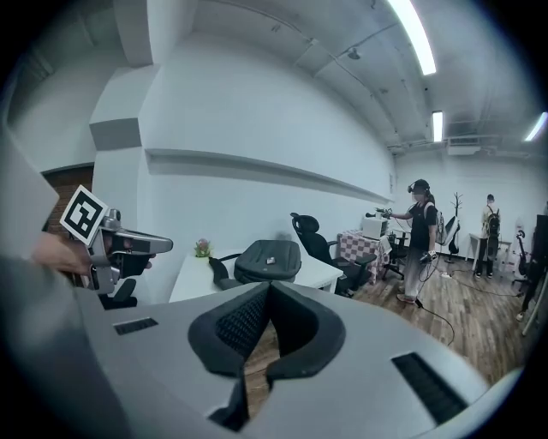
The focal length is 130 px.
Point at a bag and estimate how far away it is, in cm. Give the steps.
Location: (267, 261)
Edges: (212, 268), (300, 258)
Size in pixels = √((300 − 212)² + (268 − 258)²) = 89 px
Physical size ≈ 46.1 cm
Distance from the camera = focal length × physical size ÷ size in pixels = 130 × 46.1 ÷ 89 = 67.3 cm
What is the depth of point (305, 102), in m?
1.248
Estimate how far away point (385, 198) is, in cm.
276.5
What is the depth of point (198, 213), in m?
0.957
